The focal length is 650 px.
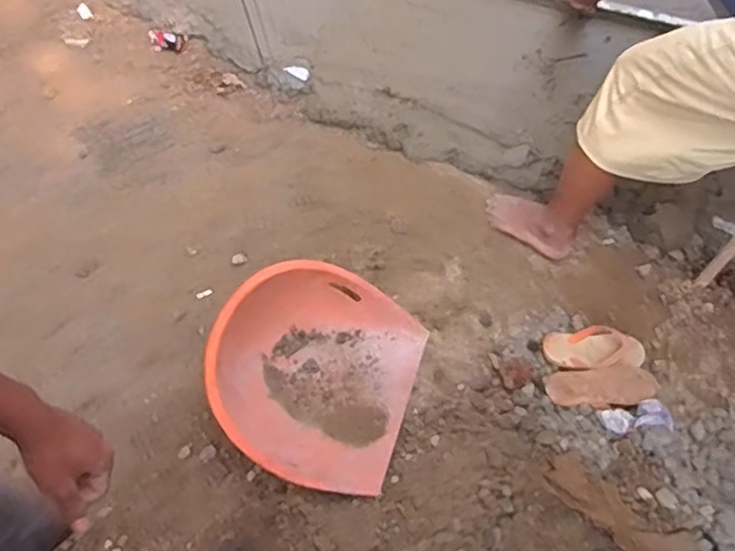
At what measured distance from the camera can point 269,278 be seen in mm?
1351

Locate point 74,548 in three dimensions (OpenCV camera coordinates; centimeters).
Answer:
(-55.7, 52.0, 123.9)

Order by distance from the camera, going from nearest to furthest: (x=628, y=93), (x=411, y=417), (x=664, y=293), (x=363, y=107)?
1. (x=628, y=93)
2. (x=411, y=417)
3. (x=664, y=293)
4. (x=363, y=107)

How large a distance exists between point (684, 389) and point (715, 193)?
1.793ft

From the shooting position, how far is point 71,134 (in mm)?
1705

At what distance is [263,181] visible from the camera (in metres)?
1.639

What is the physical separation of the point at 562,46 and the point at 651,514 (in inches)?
50.74

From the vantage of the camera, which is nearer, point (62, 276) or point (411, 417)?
point (411, 417)

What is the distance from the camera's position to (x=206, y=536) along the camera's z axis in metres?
1.254

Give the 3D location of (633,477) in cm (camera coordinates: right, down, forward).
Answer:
(48.3, 36.8, 118.4)

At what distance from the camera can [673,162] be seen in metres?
1.266

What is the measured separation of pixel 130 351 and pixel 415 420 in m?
0.644

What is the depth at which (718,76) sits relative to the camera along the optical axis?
3.565 ft

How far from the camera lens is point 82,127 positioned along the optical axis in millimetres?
1723

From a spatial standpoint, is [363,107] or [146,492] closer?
[146,492]

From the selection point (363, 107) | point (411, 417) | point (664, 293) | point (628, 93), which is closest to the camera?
point (628, 93)

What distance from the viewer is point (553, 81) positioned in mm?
1776

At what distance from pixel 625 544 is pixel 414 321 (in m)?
0.587

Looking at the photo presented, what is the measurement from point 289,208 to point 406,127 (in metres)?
0.396

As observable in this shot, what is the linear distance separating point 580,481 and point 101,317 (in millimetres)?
1075

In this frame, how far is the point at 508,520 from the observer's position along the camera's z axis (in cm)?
126.7

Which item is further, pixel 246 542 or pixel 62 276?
pixel 62 276

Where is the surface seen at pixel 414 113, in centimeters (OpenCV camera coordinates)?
(12.5, -43.3, 173.6)
